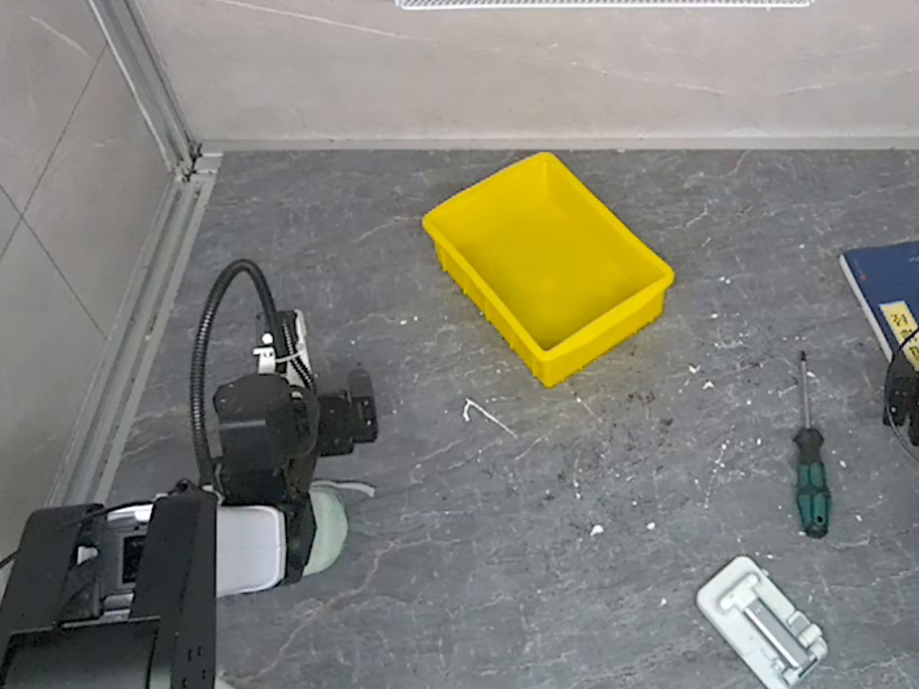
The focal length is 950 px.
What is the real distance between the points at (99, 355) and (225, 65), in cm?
37.5
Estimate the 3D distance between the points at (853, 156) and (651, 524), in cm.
57.0
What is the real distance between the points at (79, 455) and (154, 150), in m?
0.406
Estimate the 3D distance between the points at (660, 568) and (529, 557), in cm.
12.4
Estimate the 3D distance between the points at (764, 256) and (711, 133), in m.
0.220
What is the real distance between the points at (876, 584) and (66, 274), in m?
0.884
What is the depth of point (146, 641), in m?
0.457
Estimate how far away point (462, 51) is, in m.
1.176
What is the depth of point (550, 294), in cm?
108.3
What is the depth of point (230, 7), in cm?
110.8
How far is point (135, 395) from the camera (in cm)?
101.4
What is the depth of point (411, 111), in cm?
123.1
